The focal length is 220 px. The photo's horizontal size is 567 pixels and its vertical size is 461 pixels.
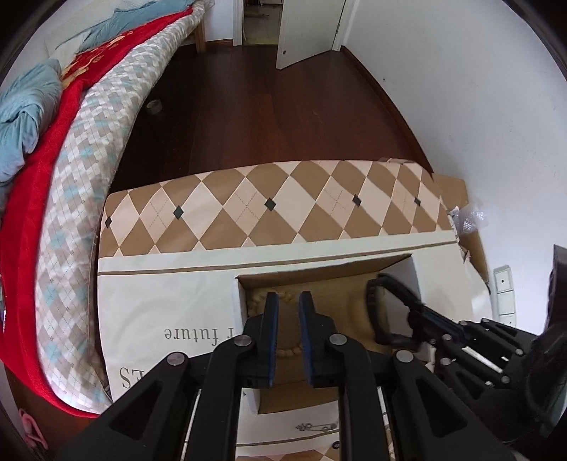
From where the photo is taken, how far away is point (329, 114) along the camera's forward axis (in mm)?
993

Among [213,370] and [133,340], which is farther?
[133,340]

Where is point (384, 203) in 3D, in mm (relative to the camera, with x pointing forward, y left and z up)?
(296, -147, 55)

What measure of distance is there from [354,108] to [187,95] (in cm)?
97.4

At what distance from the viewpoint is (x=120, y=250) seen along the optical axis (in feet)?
0.753

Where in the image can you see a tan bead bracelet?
(259, 296)

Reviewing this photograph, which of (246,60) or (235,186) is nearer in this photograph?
(235,186)

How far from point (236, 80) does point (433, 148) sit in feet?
3.841

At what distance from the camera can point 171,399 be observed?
0.141 feet

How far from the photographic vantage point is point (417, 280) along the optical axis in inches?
7.39

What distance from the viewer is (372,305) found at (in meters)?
0.153

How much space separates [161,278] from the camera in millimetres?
227

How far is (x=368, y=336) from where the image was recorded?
231mm

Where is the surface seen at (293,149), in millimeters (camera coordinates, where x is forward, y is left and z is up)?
(876, -35, 389)

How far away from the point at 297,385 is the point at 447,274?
27.7cm

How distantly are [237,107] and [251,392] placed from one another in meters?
1.150

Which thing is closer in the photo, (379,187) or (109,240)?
(109,240)

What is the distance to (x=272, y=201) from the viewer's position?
0.275 metres

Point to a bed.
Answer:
(89, 142)

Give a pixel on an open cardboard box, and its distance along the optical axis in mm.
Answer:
(412,274), 196 mm

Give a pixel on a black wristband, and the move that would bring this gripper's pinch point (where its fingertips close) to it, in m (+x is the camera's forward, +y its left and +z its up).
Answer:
[372, 309], offset (0.022, -0.068, -0.018)
